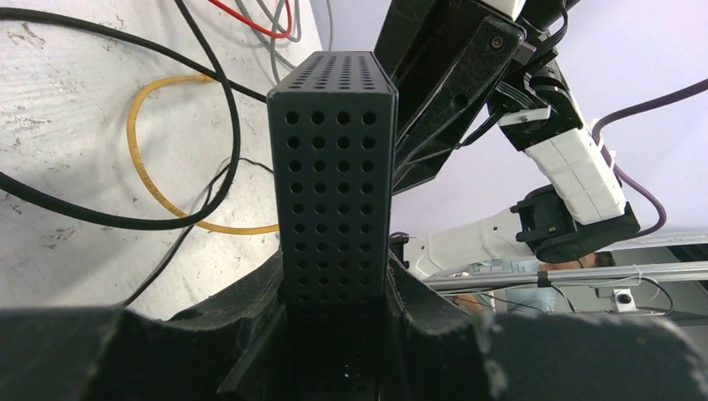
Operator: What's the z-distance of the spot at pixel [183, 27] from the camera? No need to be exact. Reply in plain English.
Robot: It's roughly 38 cm from the lens.
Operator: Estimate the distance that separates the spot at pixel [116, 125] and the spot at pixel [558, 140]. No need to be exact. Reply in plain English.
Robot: It's about 38 cm.
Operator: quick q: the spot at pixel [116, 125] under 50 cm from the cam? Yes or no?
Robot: yes
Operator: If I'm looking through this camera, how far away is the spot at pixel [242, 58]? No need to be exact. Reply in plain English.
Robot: It's 47 cm away.
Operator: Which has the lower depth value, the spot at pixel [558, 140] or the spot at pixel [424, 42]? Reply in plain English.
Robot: Looks like the spot at pixel [424, 42].
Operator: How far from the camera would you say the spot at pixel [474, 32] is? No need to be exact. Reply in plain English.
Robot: It's 18 cm away.
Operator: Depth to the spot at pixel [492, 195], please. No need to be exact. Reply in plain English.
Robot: Approximately 86 cm.
